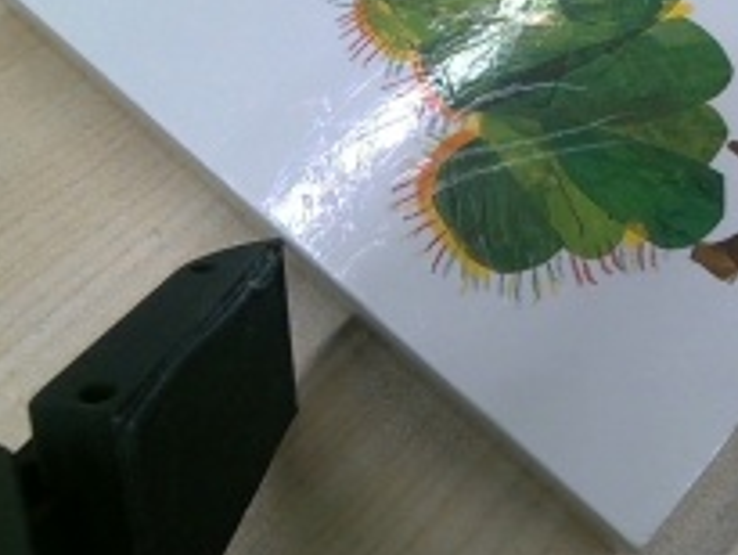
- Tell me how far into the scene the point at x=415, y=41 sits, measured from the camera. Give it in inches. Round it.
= 4
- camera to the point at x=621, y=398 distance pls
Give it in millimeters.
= 79
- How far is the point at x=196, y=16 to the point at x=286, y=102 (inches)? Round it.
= 1
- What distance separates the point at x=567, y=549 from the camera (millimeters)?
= 94
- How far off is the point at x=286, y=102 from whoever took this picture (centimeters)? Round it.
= 10
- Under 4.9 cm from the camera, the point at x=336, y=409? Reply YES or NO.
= NO
